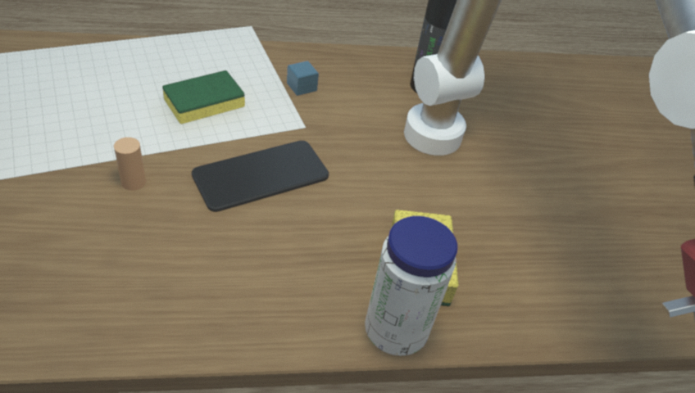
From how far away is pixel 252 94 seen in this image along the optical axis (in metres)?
0.891

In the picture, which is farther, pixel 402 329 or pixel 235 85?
pixel 235 85

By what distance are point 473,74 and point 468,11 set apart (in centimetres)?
9.9

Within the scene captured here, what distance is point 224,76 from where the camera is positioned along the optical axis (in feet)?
2.862

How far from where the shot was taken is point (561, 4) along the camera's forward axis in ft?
8.483

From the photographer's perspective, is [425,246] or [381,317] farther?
[381,317]

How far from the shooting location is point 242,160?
30.79 inches

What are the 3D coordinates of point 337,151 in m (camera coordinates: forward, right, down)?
(0.827, -0.014, -0.060)

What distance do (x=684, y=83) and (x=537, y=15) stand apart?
2.257 m

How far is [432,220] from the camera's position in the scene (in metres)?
0.559

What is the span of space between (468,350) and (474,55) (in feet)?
1.124

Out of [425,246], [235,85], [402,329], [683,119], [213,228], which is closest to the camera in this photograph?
[683,119]

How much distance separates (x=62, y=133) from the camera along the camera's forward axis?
2.595 feet

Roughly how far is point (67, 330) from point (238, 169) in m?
0.271

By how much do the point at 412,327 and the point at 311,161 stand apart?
0.957 ft

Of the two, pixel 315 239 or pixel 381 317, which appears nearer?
pixel 381 317

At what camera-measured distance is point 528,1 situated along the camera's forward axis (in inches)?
101.28

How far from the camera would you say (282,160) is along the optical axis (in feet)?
2.596

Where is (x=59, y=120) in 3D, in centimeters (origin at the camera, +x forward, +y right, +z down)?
(80.7, -37.3, -9.8)

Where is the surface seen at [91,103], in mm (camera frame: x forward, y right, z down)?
(838, -344, -125)

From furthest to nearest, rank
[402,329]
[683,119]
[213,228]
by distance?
[213,228]
[402,329]
[683,119]

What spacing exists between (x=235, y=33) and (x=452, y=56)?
0.406 meters

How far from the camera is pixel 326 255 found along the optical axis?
702 mm
